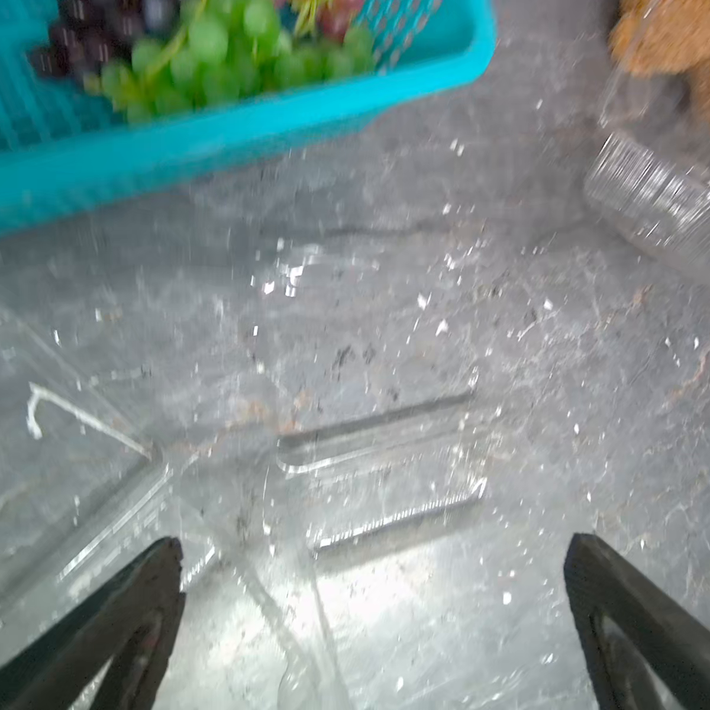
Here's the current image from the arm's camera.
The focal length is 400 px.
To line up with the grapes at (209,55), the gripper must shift left.
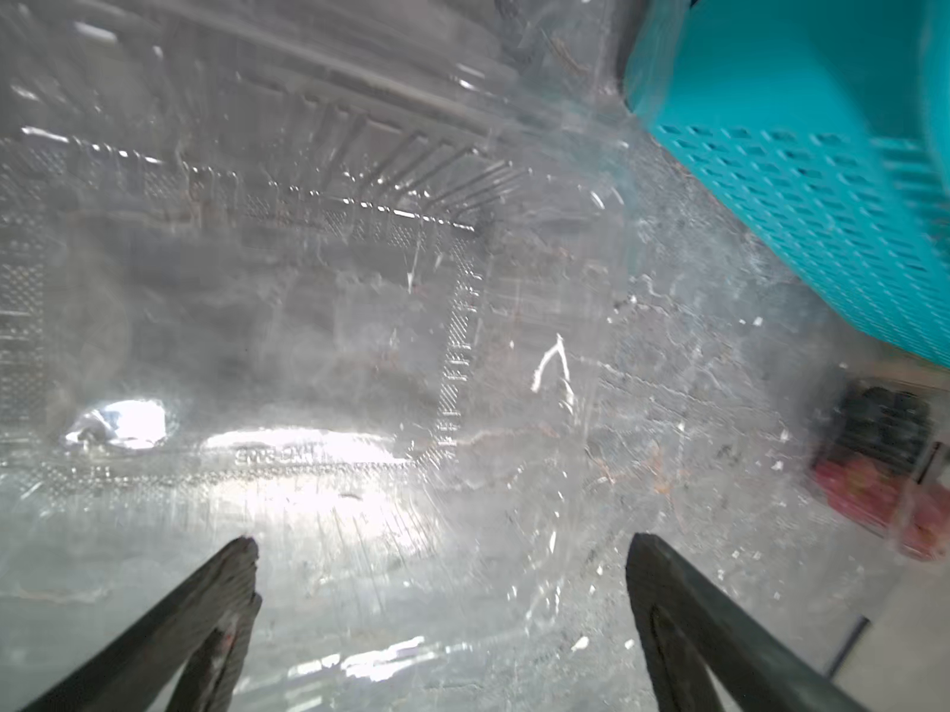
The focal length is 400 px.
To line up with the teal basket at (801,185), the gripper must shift right.
